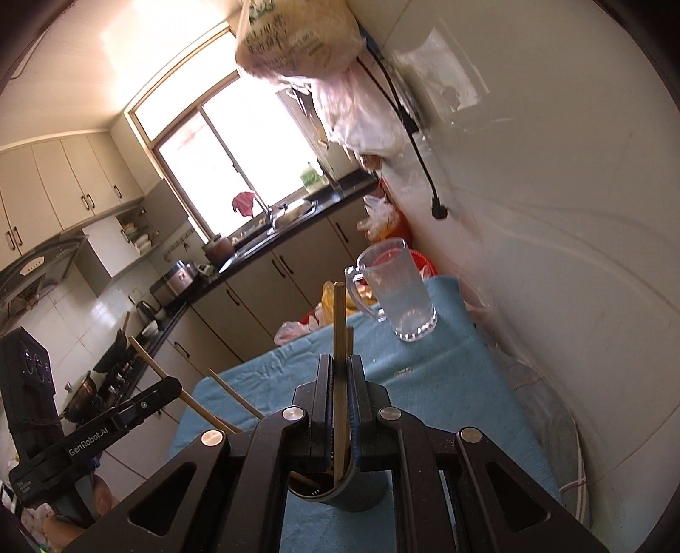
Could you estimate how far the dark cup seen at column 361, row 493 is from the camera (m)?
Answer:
approx. 0.203 m
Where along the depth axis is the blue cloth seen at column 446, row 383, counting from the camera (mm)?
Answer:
approx. 313 mm
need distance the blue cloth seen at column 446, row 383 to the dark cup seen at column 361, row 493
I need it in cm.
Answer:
approx. 18.2 cm
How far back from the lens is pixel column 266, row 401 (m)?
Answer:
approx. 0.468 m
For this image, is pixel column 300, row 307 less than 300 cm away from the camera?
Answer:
yes
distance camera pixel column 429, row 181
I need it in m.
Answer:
approx. 0.489 m
